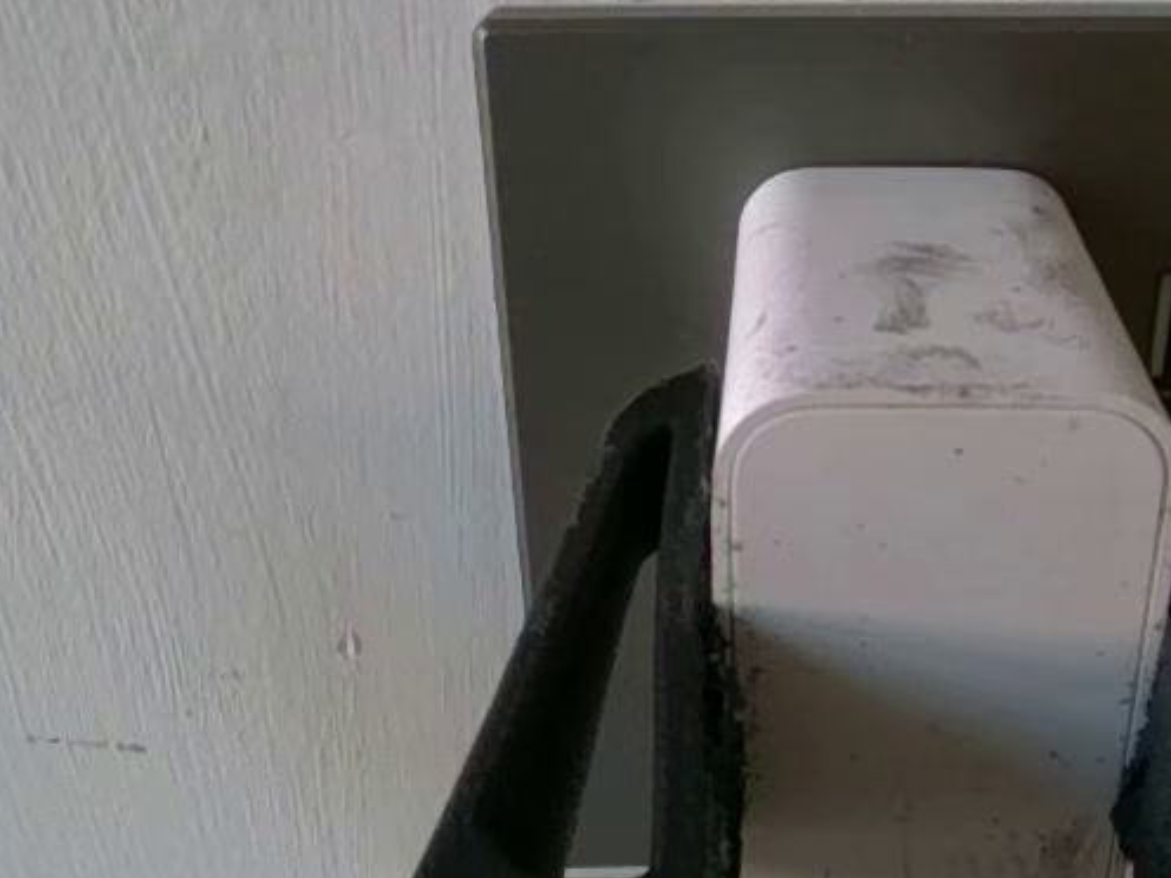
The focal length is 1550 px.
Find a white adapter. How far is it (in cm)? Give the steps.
Pixel: (947, 607)
Opposite edges: (723, 614), (1165, 614)
Apparent size = 1165 - 723 = 442 px
Real size: about 2.8 cm
Depth = focal length * real size / apparent size = 1550 * 2.8 / 442 = 9.8 cm
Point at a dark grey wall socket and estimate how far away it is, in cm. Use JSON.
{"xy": [1011, 90], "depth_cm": 12.9}
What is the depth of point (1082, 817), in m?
0.106
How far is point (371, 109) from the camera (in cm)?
14.4
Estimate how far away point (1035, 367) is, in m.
0.095
